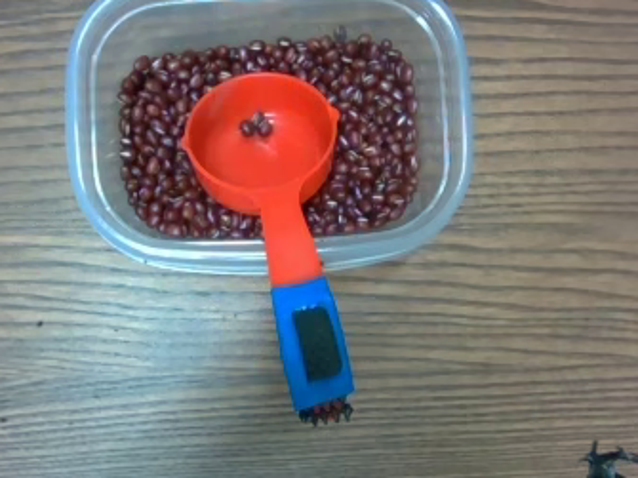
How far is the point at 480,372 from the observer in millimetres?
319

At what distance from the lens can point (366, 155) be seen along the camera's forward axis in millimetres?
286

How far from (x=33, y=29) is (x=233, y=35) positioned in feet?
0.359

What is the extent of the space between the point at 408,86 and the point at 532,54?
9.0 centimetres

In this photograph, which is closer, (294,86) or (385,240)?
(385,240)

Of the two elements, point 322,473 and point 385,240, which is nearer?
point 385,240

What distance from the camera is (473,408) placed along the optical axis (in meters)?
0.317

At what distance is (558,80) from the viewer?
0.334 meters

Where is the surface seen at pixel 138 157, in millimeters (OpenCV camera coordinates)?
(-81, -37, 275)

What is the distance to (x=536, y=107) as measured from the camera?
332mm

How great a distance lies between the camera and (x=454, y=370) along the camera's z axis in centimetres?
31.8

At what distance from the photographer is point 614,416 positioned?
325 millimetres

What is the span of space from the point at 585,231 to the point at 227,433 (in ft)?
0.693

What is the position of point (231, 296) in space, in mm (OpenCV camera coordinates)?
(-44, 29, 309)

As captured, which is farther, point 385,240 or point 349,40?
point 349,40

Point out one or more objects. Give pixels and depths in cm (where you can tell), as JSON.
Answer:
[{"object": "red scoop", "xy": [263, 139], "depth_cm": 27.3}, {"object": "clear tub", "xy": [88, 65]}]

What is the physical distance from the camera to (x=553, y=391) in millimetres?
322

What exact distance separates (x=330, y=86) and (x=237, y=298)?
11.1cm
